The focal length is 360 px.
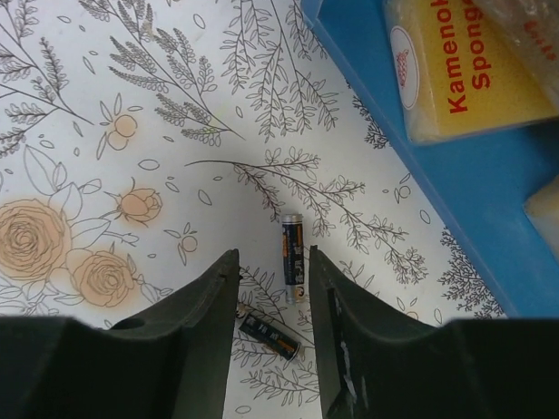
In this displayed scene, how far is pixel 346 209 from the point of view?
176mm

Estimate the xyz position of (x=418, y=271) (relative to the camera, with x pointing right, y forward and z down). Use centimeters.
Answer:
(7.0, 17.9, 3.1)

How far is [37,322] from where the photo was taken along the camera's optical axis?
34mm

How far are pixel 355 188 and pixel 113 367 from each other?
0.488ft

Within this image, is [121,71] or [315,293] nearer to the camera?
[315,293]

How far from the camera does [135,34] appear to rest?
16.8cm

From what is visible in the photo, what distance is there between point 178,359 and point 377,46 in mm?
157

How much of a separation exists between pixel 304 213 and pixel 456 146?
0.08m

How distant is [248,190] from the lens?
173mm

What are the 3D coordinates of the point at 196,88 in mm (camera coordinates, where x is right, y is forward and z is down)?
(-40, 170, -58)

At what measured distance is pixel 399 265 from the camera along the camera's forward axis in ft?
0.59

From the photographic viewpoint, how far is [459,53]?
0.14 meters

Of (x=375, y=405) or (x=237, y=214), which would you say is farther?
(x=237, y=214)

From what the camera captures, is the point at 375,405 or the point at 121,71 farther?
the point at 121,71

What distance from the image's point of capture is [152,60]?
0.554ft

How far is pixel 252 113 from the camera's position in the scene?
0.566ft

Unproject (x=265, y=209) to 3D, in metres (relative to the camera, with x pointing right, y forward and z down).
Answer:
(-0.007, 0.174, 0.000)

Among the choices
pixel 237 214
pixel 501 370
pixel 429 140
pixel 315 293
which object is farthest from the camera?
pixel 237 214

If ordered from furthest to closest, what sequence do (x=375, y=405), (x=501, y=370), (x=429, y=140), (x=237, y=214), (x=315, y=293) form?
(x=237, y=214), (x=429, y=140), (x=315, y=293), (x=375, y=405), (x=501, y=370)

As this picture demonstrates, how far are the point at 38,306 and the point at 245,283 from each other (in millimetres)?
99

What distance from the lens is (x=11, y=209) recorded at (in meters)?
0.17

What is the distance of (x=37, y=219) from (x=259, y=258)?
0.11 meters

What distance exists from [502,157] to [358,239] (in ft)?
0.26
